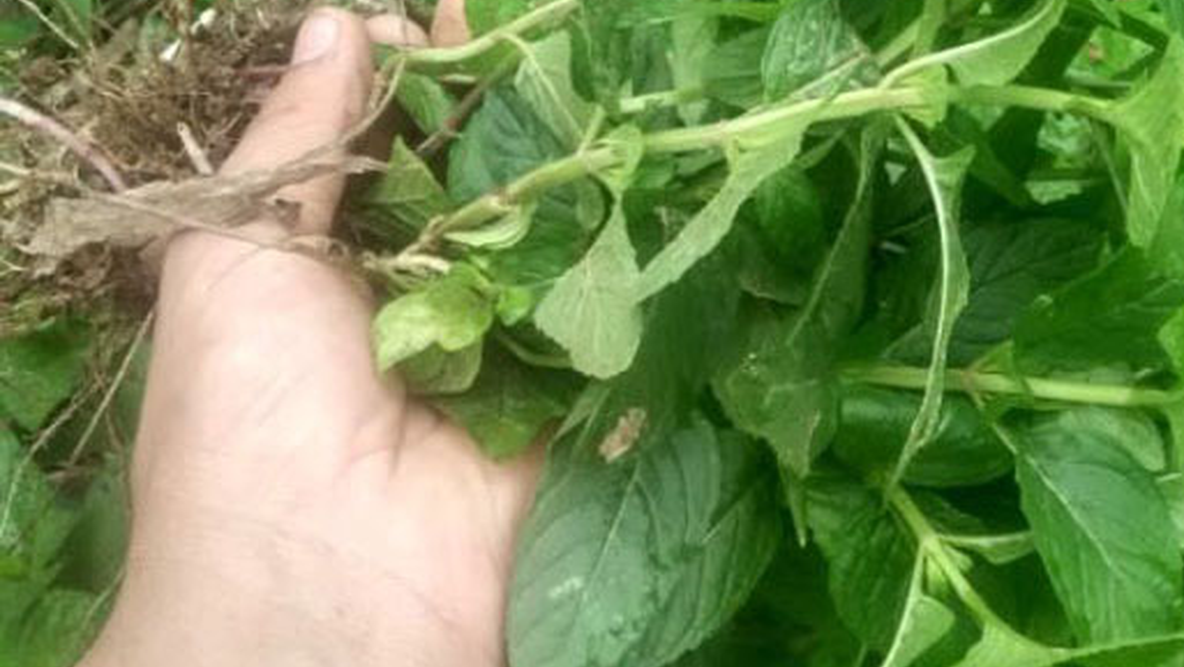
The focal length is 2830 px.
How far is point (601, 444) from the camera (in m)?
0.60
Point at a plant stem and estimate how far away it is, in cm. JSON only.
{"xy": [1028, 386], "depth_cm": 56.6}
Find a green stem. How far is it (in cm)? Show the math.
Pixel: (668, 144)
Edge pixels: (405, 255), (926, 88)
Span in pixels = sqrt((926 - 405)^2 + (255 - 88)^2) = 547 px
True span ≈ 10.9 cm
Distance from the camera = focal length * true span / span in pixels = 2830 * 10.9 / 547 = 56.4 cm
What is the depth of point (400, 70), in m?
0.66
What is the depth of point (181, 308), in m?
0.64
